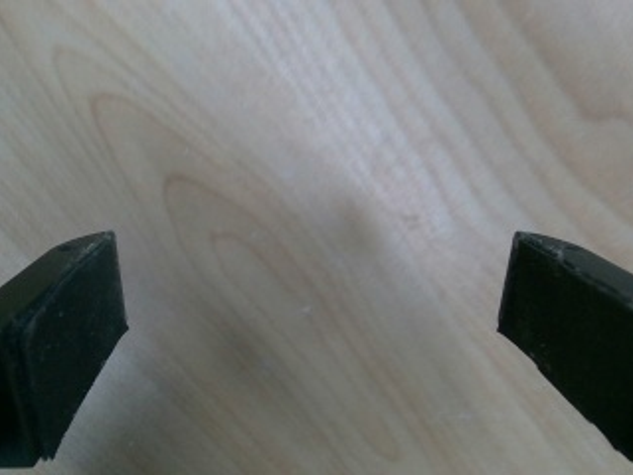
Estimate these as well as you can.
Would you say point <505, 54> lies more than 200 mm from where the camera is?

no

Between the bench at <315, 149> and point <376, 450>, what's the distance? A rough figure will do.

10 cm

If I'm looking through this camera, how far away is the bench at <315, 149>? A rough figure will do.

13 cm

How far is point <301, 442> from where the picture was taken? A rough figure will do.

14 cm

